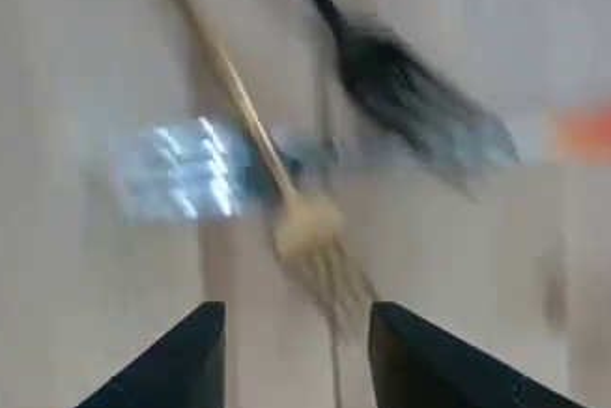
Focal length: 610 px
- gap between jaw tips and the gold fork seen at (303, 234)? Give it in inches.
= 4.2
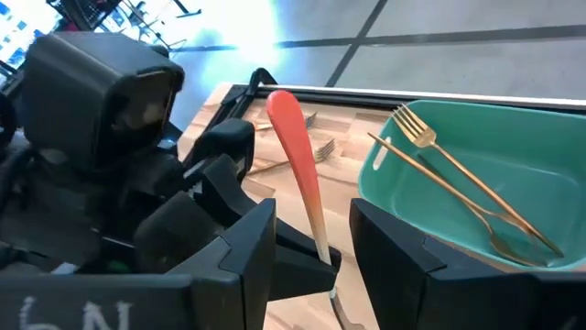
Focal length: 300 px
- gap between jaw tips and the gold spoon seen at (504, 248)? Give it in inches.
= 11.3
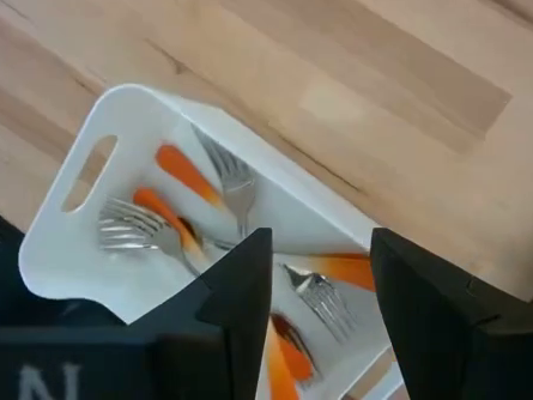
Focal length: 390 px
- gap between jaw tips and the white tray seen at (129, 95)? Give it in inches.
= 5.5
